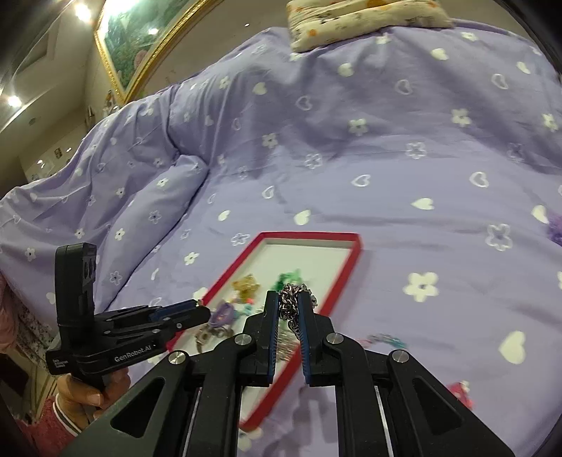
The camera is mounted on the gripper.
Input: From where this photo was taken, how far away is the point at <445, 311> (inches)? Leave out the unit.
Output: 7.0
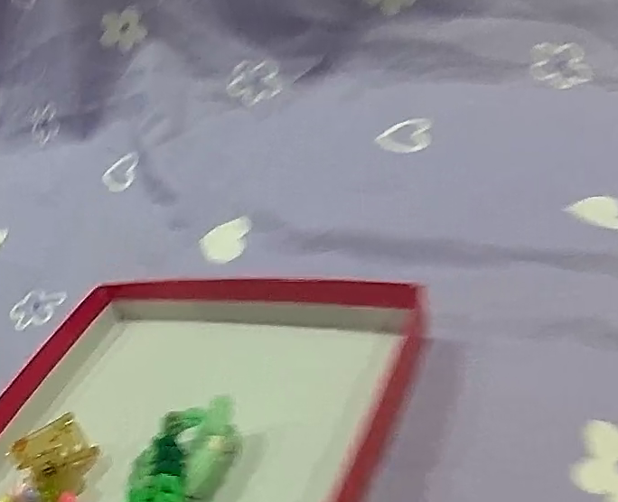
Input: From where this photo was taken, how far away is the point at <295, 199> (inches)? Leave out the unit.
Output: 14.7
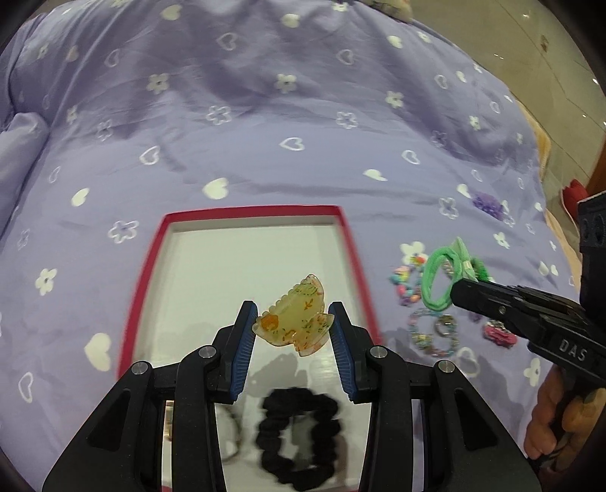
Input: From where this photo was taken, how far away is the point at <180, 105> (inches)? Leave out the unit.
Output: 12.7
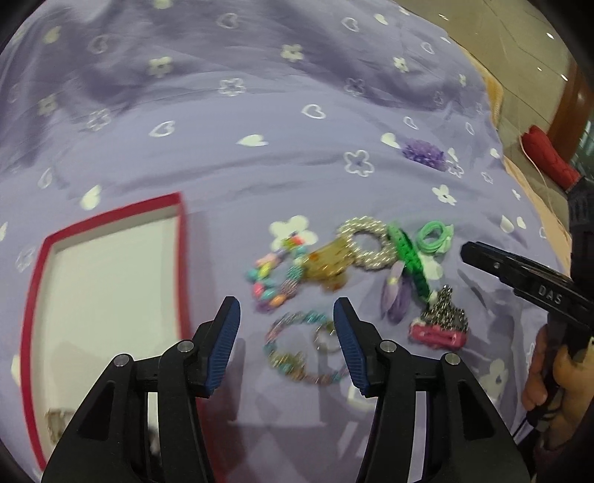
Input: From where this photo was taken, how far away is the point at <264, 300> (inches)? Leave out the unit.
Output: 6.8
